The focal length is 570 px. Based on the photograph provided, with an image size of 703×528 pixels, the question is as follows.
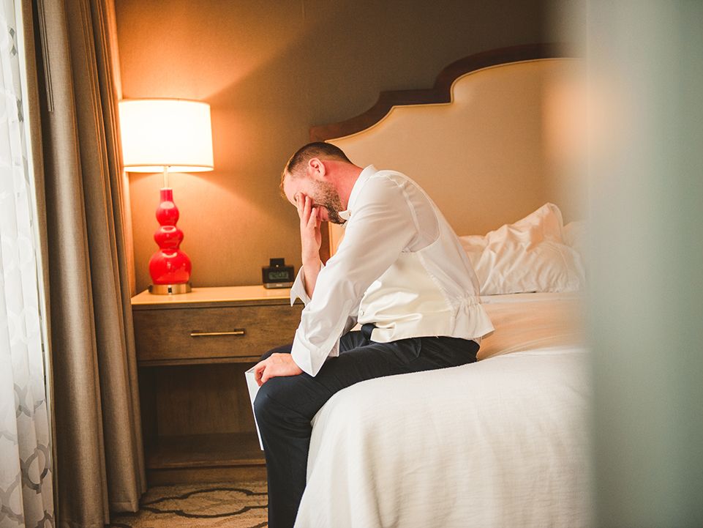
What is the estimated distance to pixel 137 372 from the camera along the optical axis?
7.31 ft

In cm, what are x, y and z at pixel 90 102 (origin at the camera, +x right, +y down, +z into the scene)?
(-89, -55, 193)

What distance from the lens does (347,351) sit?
1478mm

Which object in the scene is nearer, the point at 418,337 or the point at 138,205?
the point at 418,337

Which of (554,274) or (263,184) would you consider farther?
(263,184)

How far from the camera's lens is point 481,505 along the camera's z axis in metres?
1.09

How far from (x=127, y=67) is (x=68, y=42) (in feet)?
3.09

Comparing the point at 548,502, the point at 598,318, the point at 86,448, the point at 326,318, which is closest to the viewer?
the point at 598,318

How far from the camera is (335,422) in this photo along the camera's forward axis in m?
1.20

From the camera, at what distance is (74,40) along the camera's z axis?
191cm

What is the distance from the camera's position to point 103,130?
2159 millimetres

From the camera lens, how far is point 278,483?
55.0 inches

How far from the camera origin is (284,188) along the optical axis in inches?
75.7

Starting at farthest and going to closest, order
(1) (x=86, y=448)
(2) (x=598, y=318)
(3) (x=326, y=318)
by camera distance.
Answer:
(1) (x=86, y=448), (3) (x=326, y=318), (2) (x=598, y=318)

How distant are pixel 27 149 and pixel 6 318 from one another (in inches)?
20.8

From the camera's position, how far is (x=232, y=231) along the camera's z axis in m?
2.84

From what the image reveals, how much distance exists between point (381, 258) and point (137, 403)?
4.41 feet

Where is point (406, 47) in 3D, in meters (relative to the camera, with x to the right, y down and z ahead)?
(0.27, -1.08, 2.85)

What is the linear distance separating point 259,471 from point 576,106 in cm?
239

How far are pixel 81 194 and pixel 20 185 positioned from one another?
0.22 meters

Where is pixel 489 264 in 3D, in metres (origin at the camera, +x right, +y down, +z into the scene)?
(0.57, 0.00, 2.38)

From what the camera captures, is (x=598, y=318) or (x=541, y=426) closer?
(x=598, y=318)

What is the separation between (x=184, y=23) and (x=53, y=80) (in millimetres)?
1177
